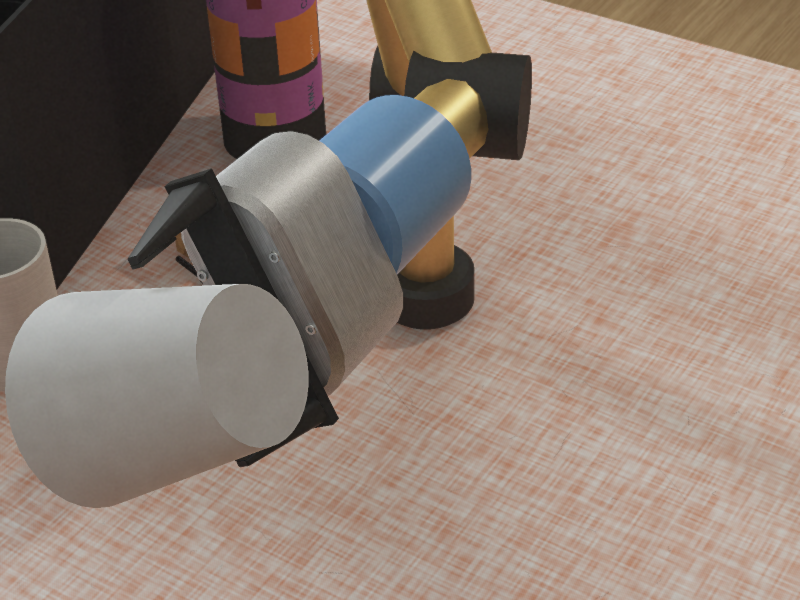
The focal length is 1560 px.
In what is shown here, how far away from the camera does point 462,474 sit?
101.5cm

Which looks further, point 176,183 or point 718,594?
point 718,594

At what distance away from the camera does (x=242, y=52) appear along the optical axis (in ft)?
4.044

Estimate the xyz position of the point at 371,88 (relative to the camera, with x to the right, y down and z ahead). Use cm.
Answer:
(-1.9, -13.8, 101.6)

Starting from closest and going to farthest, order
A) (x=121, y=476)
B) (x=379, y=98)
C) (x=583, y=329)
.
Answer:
(x=121, y=476) < (x=379, y=98) < (x=583, y=329)

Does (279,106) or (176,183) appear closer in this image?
(176,183)

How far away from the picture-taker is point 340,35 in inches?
57.64

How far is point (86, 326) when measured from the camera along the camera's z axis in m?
0.580

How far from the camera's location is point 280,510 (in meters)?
0.996

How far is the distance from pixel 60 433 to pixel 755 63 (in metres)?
0.973

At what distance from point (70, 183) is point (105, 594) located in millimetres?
357

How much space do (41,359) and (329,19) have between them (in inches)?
37.56

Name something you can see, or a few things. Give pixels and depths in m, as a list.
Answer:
- cup [151, 386]: 0.555 m

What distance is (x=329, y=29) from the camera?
1473 mm

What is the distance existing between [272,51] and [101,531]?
430 millimetres

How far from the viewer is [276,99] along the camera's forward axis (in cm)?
125.8

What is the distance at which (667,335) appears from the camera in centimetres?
111.6

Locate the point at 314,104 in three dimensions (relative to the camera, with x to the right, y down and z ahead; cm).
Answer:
(-7.0, -16.1, 128.5)
